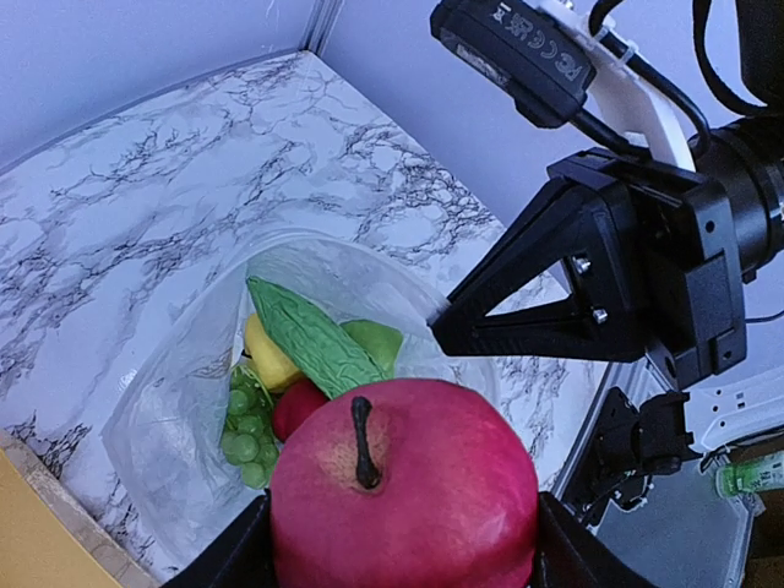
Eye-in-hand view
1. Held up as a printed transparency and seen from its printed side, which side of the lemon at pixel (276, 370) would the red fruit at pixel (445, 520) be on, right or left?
right
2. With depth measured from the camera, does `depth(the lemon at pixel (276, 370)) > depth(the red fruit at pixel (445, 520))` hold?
yes
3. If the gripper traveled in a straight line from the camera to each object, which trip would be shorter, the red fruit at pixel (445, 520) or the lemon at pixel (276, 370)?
the red fruit
